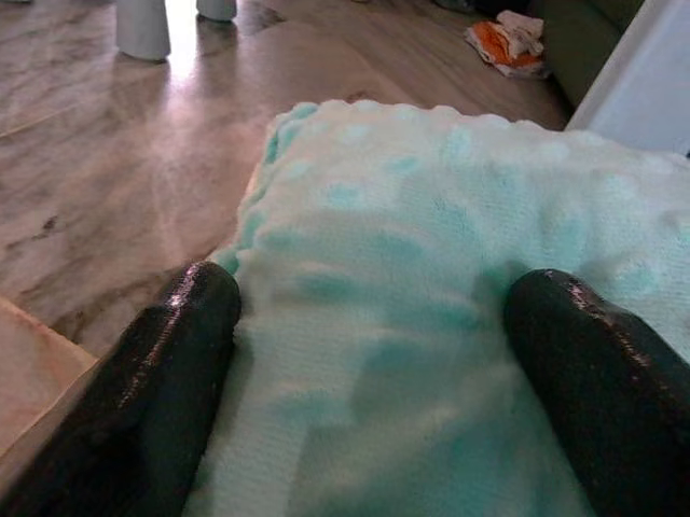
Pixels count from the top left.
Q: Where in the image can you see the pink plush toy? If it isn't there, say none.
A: none
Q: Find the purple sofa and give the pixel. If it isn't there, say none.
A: none
